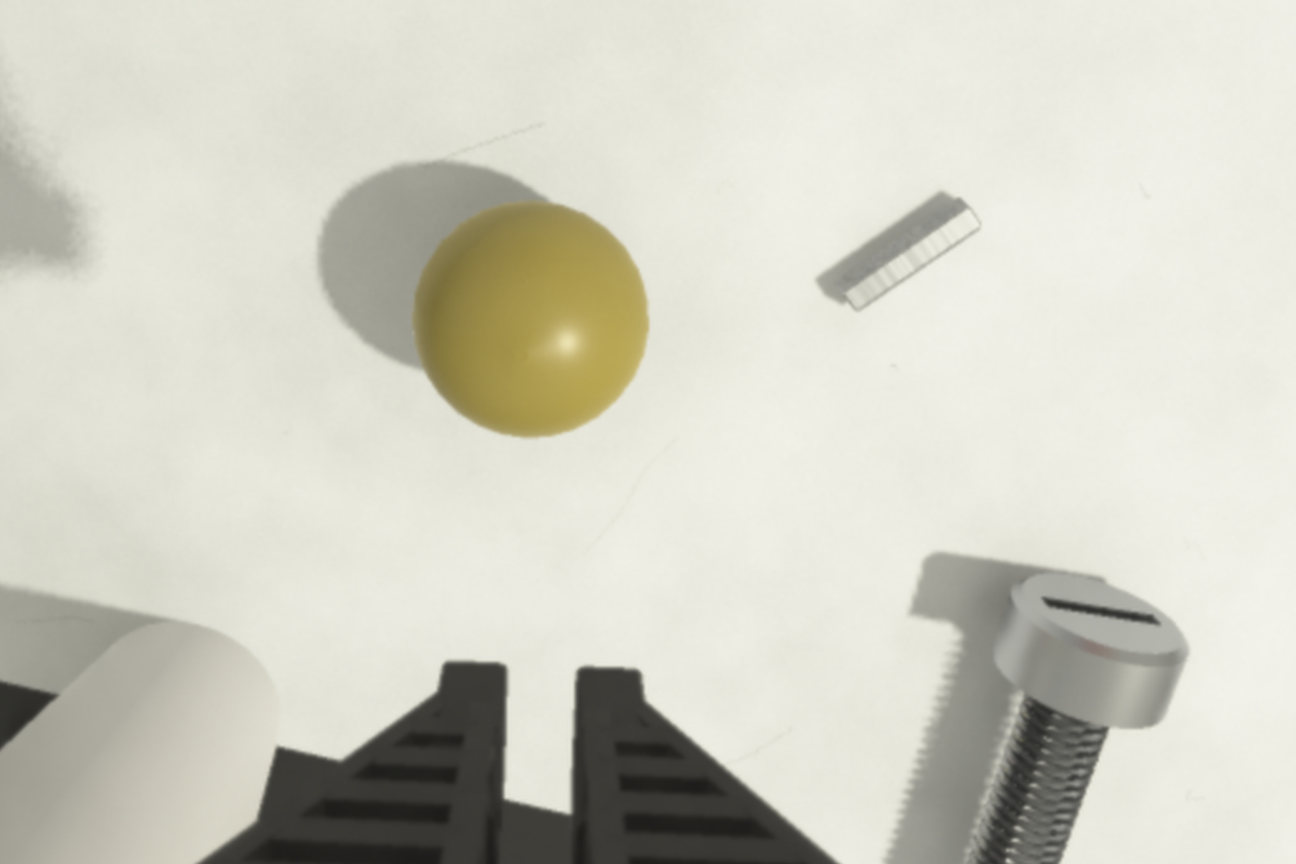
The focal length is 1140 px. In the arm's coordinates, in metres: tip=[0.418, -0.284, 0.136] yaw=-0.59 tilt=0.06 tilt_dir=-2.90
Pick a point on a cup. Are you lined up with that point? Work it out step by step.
Cup: pixel (73, 815)
Going straight down, the gripper lands at: (573, 404)
Offset right in the picture ≈ -0.093 m
Offset up in the picture ≈ -0.077 m
Picture right, in the arm's axes = (cos(yaw), sin(yaw)) = (cos(-0.59), sin(-0.59)) = (0.831, -0.556)
Picture up, in the arm's axes = (-sin(yaw), cos(yaw)) = (0.556, 0.831)
Move = offset right × picture right + offset up × picture up = -0.093 × (0.831, -0.556) + (-0.077) × (0.556, 0.831) = (-0.120, -0.012) m
New position = tip + move = (0.418, -0.284) + (-0.120, -0.012) = (0.298, -0.296) m
Length of the move = √((-0.120)² + (-0.012)²) = 0.121 m
Lined up (within 0.02 m)? 0.121 ≥ 0.02, so no
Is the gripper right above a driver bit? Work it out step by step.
Driver bit: pixel (910, 253)
Going straight down, the gripper lands at: (573, 404)
Offset right in the picture ≈ 0.072 m
Offset up in the picture ≈ 0.025 m
Picture right, in the arm's axes = (cos(yaw), sin(yaw)) = (cos(-0.59), sin(-0.59)) = (0.831, -0.556)
Picture up, in the arm's axes = (-sin(yaw), cos(yaw)) = (0.556, 0.831)
Move = offset right × picture right + offset up × picture up = 0.072 × (0.831, -0.556) + 0.025 × (0.556, 0.831) = (0.074, -0.019) m
New position = tip + move = (0.418, -0.284) + (0.074, -0.019) = (0.492, -0.303) m
Length of the move = √(0.074² + (-0.019)²) = 0.076 m
Lined up (within 0.02 m)? 0.076 ≥ 0.02, so no
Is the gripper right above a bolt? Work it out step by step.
Bolt: pixel (1055, 745)
Going straight down, the gripper lands at: (573, 404)
Offset right in the picture ≈ 0.115 m
Offset up in the picture ≈ -0.085 m
Picture right, in the arm's axes = (cos(yaw), sin(yaw)) = (cos(-0.59), sin(-0.59)) = (0.831, -0.556)
Picture up, in the arm's axes = (-sin(yaw), cos(yaw)) = (0.556, 0.831)
Move = offset right × picture right + offset up × picture up = 0.115 × (0.831, -0.556) + (-0.085) × (0.556, 0.831) = (0.048, -0.135) m
New position = tip + move = (0.418, -0.284) + (0.048, -0.135) = (0.466, -0.419) m
Length of the move = √(0.048² + (-0.135)²) = 0.143 m
Lined up (within 0.02 m)? 0.143 ≥ 0.02, so no
